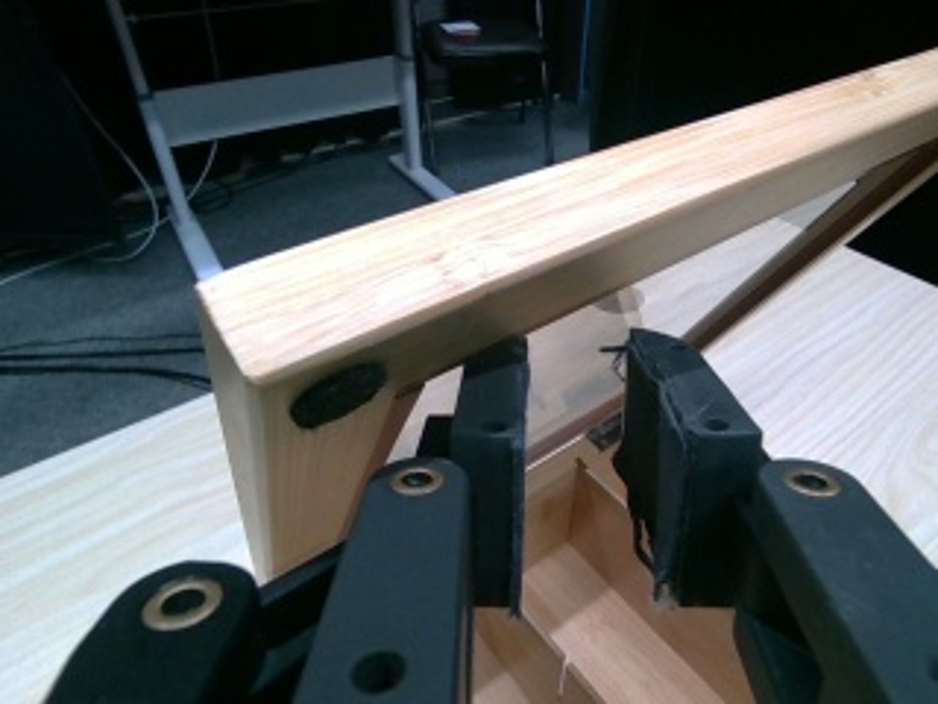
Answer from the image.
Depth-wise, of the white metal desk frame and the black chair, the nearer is the white metal desk frame.
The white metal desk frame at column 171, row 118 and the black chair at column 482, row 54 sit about 97.0 centimeters from each other.
